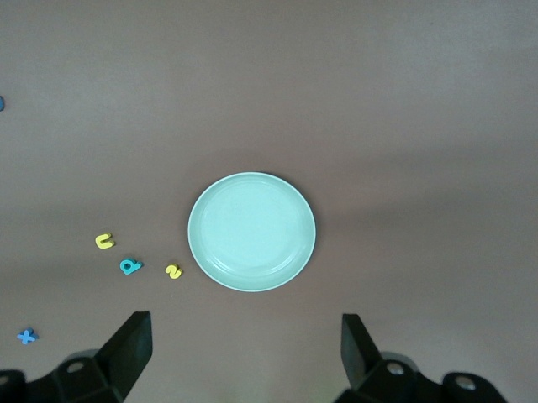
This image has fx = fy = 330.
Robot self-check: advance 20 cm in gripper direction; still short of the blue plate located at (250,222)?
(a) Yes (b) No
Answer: (a) Yes
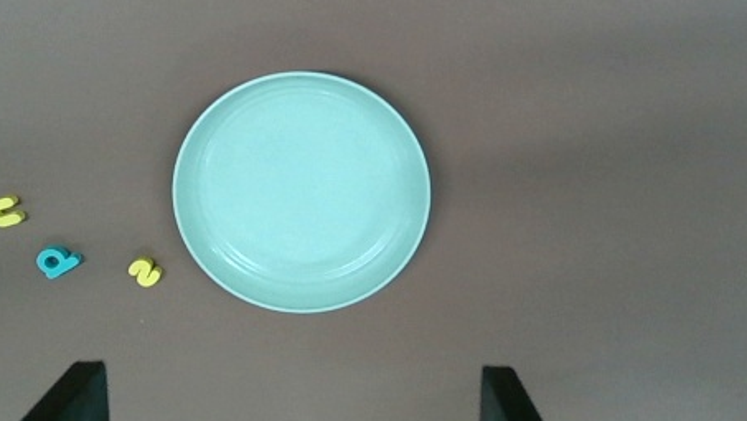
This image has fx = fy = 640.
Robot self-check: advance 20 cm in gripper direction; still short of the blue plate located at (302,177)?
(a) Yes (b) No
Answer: (a) Yes
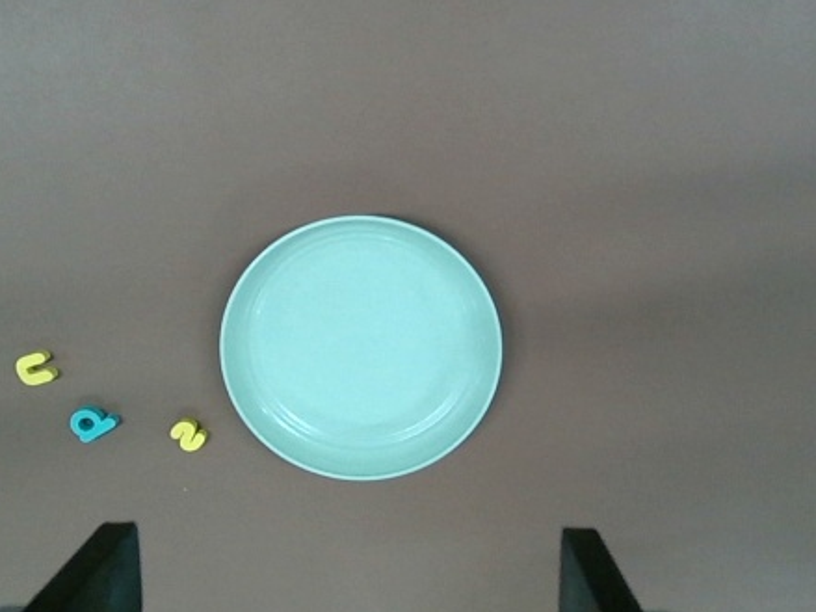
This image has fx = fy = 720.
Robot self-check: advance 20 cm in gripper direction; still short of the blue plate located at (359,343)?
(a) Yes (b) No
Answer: (a) Yes
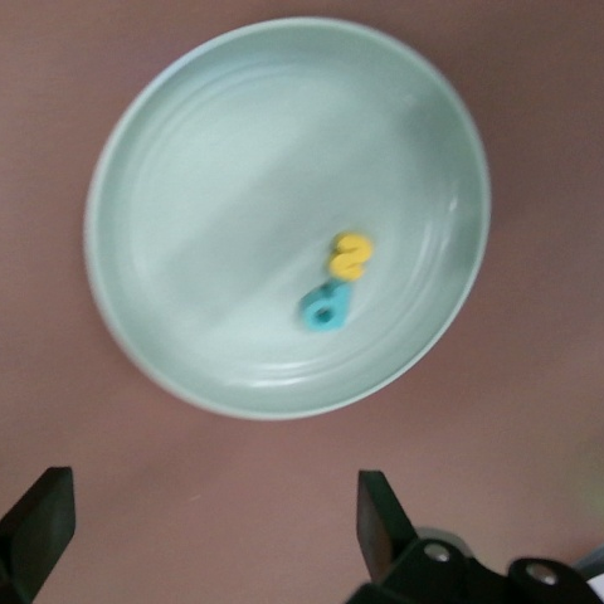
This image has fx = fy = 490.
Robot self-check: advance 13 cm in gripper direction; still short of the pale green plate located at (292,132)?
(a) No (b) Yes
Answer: (a) No
